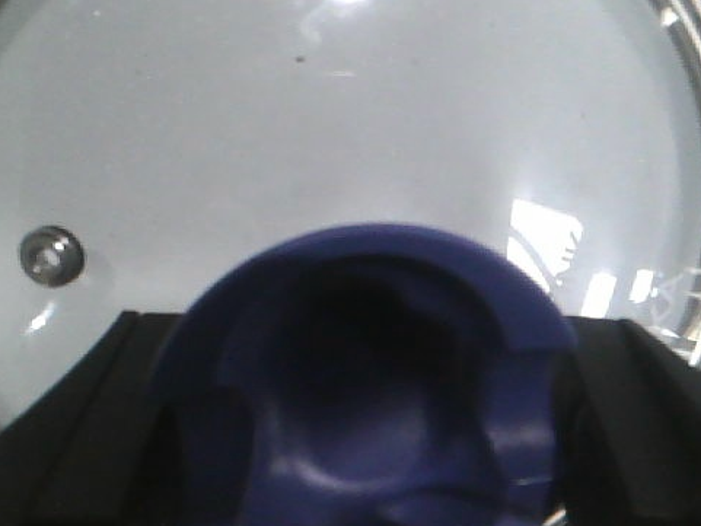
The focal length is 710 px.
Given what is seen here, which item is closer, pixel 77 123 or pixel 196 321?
pixel 196 321

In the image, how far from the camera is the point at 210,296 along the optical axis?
0.283ft

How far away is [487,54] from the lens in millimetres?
139

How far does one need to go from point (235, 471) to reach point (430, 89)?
0.271 feet

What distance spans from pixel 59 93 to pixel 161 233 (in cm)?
3.3

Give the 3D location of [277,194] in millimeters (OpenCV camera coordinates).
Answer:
(-15, -14, 146)

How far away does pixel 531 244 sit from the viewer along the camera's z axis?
15.6 cm

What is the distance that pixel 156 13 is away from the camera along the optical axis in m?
0.13

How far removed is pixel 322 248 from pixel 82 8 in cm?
7.7

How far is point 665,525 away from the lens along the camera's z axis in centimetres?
7.4

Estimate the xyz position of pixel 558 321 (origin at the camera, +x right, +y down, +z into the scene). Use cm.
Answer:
(2.7, 0.7, 9.2)

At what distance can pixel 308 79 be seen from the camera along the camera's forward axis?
0.14 m

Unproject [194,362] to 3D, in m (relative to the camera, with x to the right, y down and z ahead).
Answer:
(-0.019, 0.012, 0.090)

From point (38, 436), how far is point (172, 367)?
0.053 ft

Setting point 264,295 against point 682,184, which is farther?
point 682,184

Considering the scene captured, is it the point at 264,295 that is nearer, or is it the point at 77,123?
the point at 264,295

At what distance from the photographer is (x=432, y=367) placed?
9.7 cm

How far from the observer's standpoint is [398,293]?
94 mm

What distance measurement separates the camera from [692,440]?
0.08 m

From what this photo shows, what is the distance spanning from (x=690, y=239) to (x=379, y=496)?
10.2 centimetres

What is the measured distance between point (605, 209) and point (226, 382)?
9.8 centimetres
